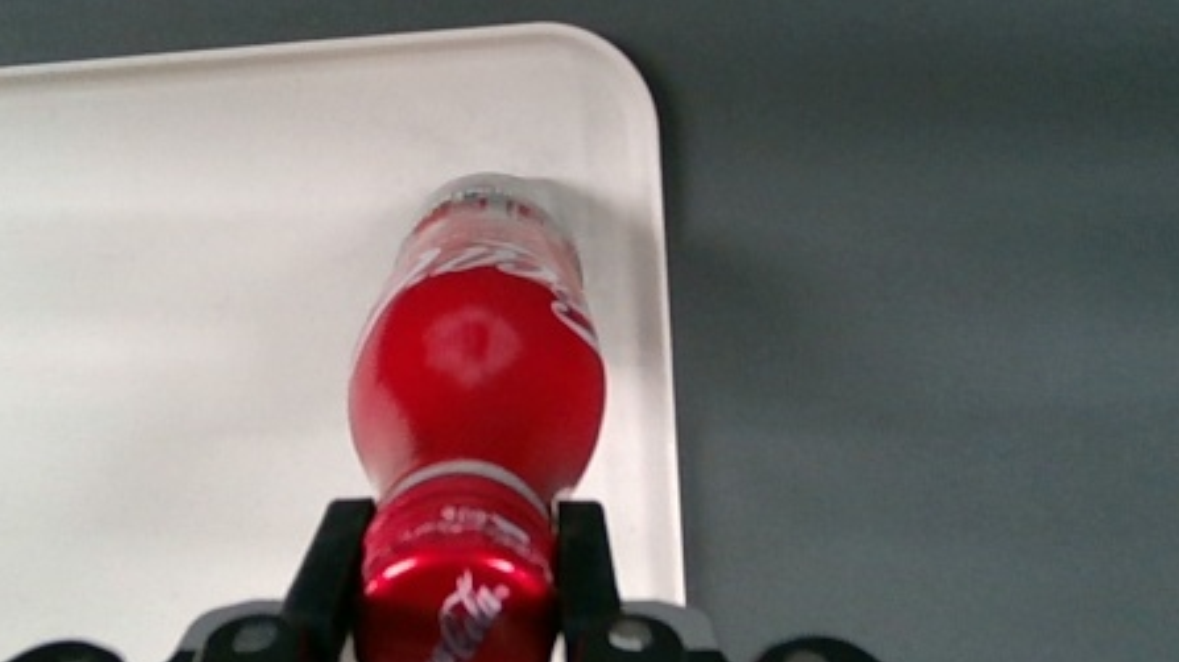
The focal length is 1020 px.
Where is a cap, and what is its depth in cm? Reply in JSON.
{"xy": [460, 589], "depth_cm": 12.3}
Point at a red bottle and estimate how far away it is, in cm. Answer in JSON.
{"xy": [478, 381], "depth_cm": 16.9}
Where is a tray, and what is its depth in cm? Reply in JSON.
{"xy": [9, 328], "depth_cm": 34.3}
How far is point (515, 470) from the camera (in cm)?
15.5
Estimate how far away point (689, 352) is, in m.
0.328
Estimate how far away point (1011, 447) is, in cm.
32.2
